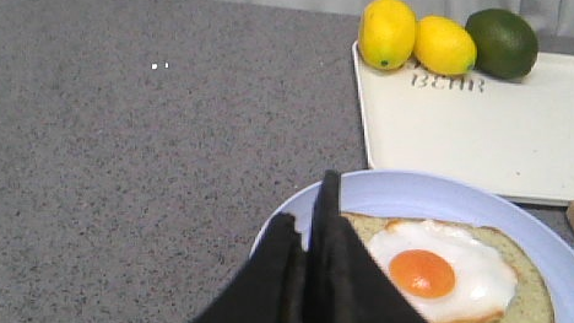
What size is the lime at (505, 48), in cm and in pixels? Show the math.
Real size ≈ 7.6 cm
Opposite edges: (495, 9), (513, 78)
Apparent size = sqrt((513 - 495)^2 + (78 - 9)^2) = 71 px
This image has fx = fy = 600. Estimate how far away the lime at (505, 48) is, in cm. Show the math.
Depth = focal length * real size / apparent size = 600 * 7.6 / 71 = 64.2 cm
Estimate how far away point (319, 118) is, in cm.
56.0
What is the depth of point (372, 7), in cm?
64.2
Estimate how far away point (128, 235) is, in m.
0.41
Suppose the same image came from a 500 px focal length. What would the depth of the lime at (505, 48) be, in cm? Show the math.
Depth = focal length * real size / apparent size = 500 * 7.6 / 71 = 53.5 cm
